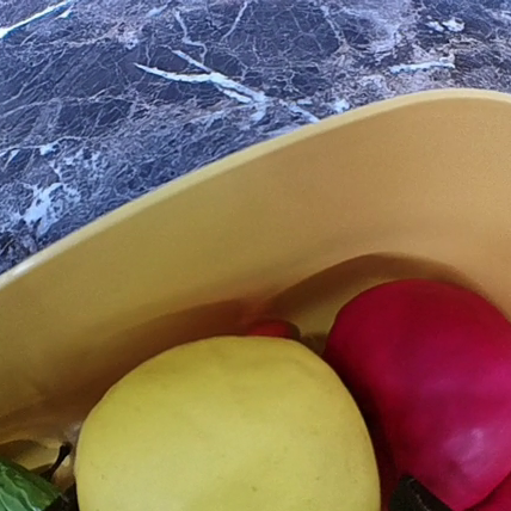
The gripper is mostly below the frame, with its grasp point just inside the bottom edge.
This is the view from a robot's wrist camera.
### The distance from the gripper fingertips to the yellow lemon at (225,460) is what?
3.1 cm

